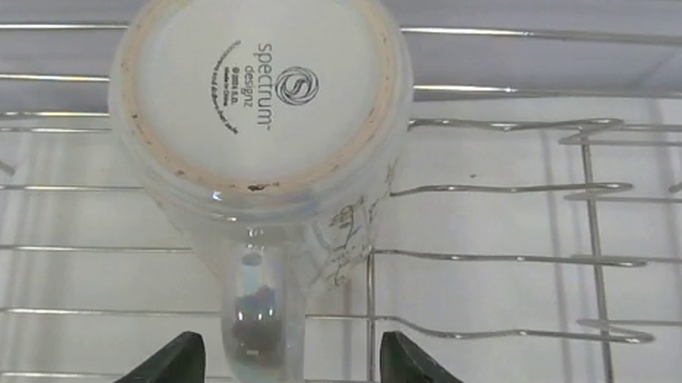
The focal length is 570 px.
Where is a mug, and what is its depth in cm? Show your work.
Location: (262, 89)
Endpoints: (166, 217), (411, 96)
Span in the image = sqrt((411 - 166)**2 + (217 - 96)**2) = 273 px
Real span ~ 7.6 cm
Depth = focal length * real span / span in the image = 570 * 7.6 / 273 = 15.9 cm
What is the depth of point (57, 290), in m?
0.29
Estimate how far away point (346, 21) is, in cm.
16.0
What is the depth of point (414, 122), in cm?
30.5
